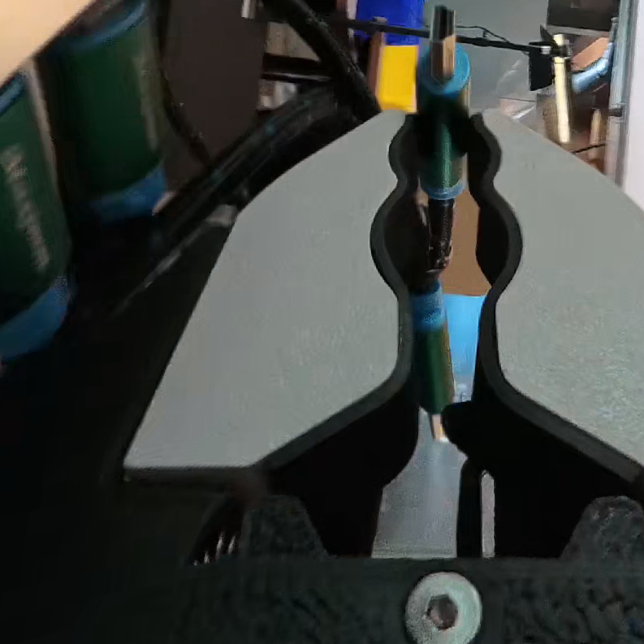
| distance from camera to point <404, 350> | 7.9 cm. |
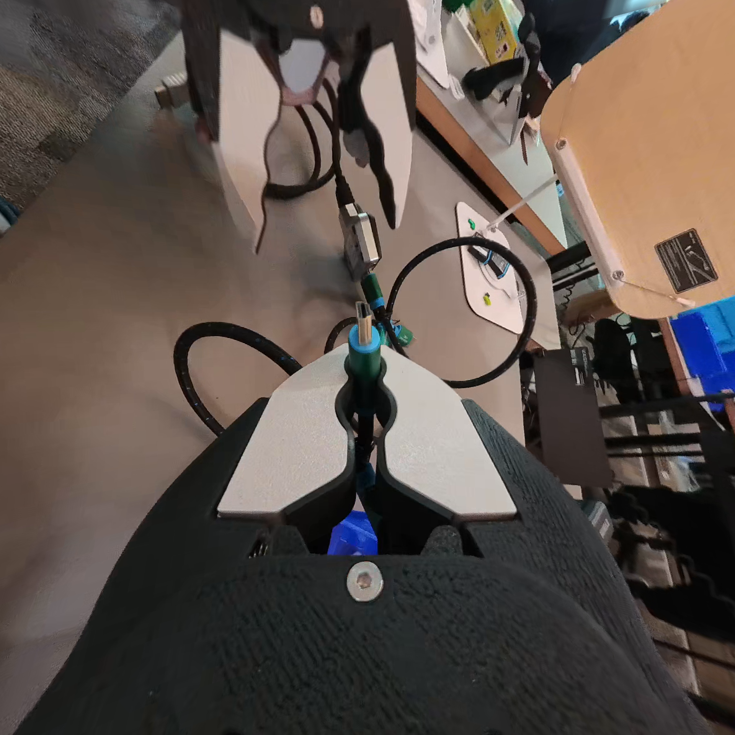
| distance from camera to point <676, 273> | 39.5 cm. |
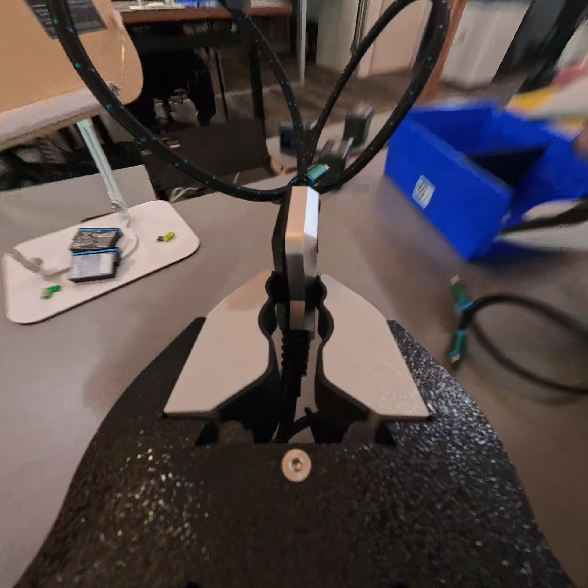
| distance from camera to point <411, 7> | 357.6 cm. |
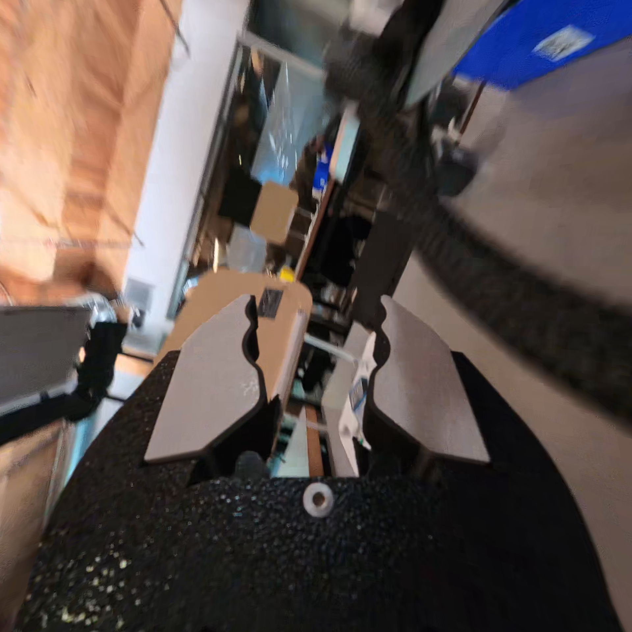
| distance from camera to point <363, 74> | 8.7 cm. |
